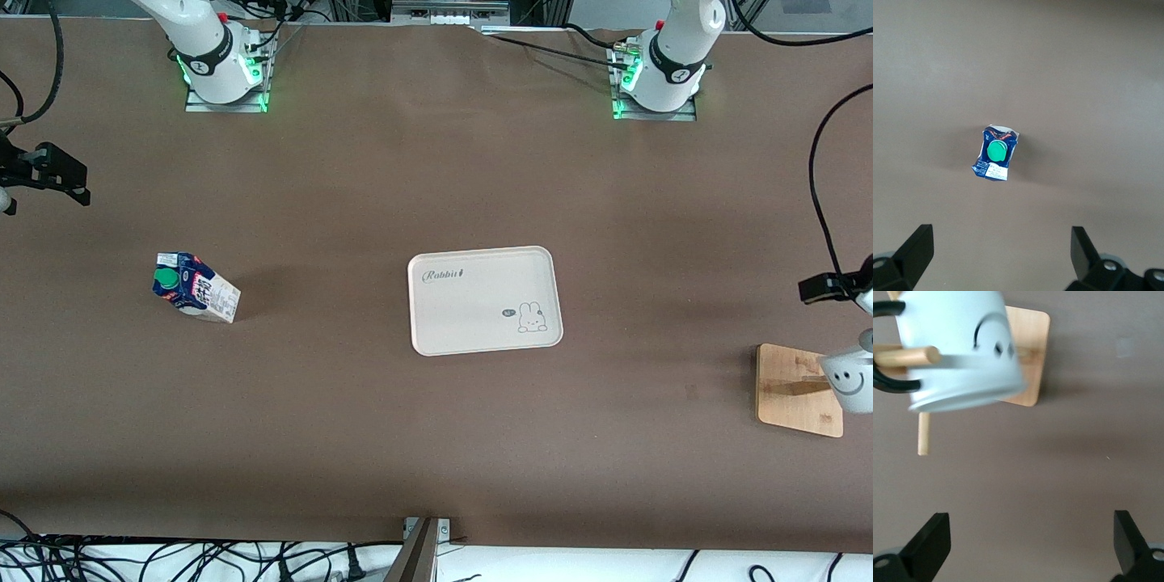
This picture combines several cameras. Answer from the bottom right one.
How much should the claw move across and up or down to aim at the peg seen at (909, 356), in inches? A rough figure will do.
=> left: 3 inches, then up: 4 inches
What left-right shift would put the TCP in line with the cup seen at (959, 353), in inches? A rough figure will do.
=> left: 2 inches
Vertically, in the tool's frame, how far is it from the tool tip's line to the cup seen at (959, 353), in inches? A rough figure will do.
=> up: 4 inches
